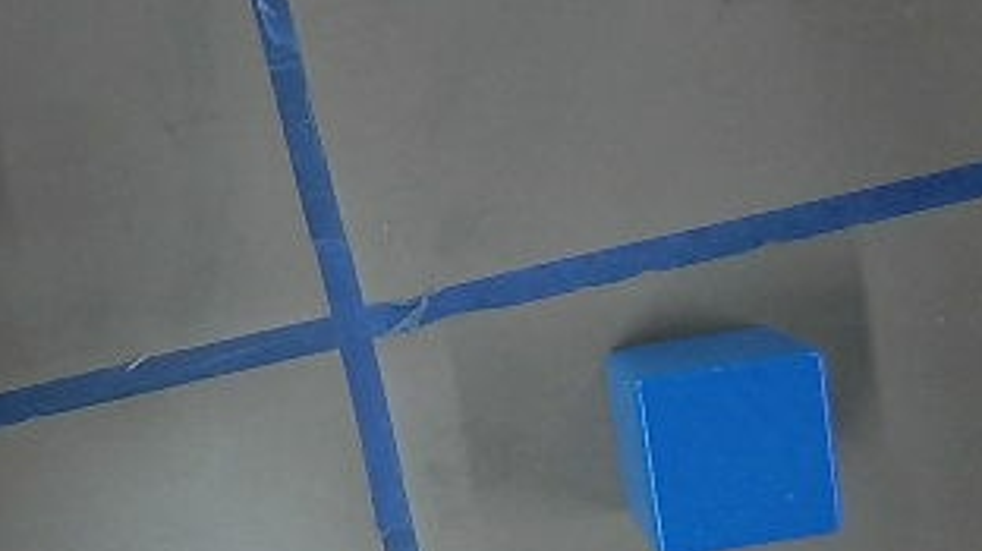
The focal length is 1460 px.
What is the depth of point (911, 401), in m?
0.426
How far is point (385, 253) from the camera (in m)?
0.423
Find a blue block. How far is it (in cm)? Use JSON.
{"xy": [722, 417], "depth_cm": 37.8}
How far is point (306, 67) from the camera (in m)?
0.415
